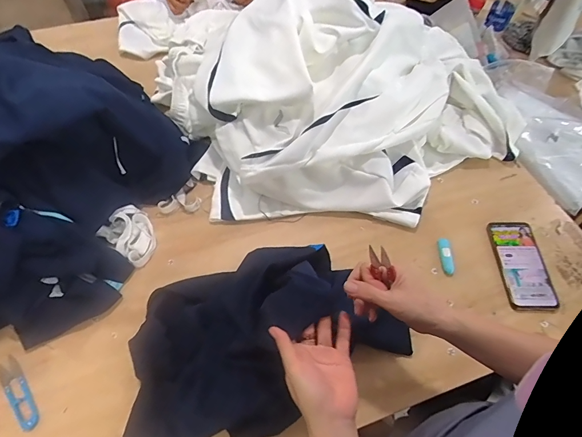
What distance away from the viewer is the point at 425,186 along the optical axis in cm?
67.8

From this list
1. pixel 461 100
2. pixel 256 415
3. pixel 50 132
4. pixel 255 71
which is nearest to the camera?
pixel 256 415

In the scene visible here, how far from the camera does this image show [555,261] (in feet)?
2.066

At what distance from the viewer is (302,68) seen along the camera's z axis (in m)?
0.603

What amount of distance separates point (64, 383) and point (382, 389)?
475mm

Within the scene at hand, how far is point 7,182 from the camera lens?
53.9 centimetres

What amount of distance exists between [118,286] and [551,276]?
2.410 feet

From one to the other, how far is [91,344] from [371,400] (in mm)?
438

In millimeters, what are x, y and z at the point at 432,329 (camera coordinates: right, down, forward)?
(162, 127, 414)

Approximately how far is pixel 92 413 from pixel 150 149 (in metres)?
0.433

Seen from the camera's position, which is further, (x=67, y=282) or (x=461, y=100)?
(x=461, y=100)

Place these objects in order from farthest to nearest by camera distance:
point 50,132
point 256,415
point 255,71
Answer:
point 255,71, point 50,132, point 256,415

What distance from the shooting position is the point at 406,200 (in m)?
0.682

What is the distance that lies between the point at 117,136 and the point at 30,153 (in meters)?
0.132

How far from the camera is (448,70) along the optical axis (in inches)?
28.44

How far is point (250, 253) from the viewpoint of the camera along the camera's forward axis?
64.0 centimetres

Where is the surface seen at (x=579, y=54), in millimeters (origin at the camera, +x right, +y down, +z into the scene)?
(740, -420, 929)

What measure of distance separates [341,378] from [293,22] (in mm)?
549

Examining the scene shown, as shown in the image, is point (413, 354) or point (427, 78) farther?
point (427, 78)

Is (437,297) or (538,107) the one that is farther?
(538,107)

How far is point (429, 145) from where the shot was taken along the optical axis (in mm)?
744

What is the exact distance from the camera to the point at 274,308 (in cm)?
44.3

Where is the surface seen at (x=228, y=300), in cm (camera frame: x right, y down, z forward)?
(-9.5, 12.4, 55.1)
